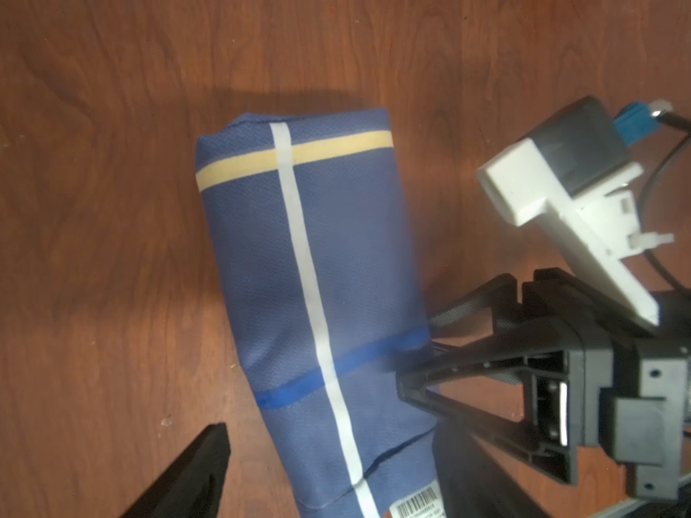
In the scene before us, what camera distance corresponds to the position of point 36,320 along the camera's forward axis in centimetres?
14.0

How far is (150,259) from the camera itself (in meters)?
0.156

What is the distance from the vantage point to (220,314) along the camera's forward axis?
169 millimetres

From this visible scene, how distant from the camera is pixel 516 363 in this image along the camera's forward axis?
0.142 m

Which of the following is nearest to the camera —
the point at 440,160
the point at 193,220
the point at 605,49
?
the point at 193,220

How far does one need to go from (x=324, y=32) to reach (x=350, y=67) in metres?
0.024

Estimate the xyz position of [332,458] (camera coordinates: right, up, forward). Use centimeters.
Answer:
(-0.7, -9.9, 15.3)

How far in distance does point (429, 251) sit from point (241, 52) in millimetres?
169

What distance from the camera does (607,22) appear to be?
0.266 meters

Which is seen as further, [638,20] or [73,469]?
[638,20]

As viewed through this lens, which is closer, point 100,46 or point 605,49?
point 100,46

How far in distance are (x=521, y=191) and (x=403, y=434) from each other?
5.50 inches

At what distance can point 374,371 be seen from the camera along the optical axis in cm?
16.0

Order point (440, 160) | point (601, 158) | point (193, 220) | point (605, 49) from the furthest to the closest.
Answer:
1. point (605, 49)
2. point (440, 160)
3. point (193, 220)
4. point (601, 158)

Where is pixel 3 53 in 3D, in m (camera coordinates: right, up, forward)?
(-0.160, 0.090, 0.130)

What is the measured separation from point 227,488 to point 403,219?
0.186 meters

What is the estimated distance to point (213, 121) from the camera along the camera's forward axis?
16.3 centimetres

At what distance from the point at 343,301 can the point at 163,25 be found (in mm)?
168

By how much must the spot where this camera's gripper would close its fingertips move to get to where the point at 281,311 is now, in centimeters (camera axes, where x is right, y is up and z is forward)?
(-2.9, 2.6, 4.6)

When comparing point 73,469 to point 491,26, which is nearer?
point 73,469

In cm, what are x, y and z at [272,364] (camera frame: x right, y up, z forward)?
(-3.6, -4.8, 14.0)

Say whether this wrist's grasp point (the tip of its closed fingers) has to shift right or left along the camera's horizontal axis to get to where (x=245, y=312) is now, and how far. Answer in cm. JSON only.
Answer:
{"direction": "left", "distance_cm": 4.6}

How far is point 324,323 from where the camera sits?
14.8 cm

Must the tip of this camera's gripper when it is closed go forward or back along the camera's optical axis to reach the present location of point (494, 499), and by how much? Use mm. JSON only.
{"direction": "back", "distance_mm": 32}

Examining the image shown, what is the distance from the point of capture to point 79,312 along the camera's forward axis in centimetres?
14.6

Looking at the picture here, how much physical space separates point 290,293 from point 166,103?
11.9 centimetres

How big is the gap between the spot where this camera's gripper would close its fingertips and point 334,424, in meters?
0.065
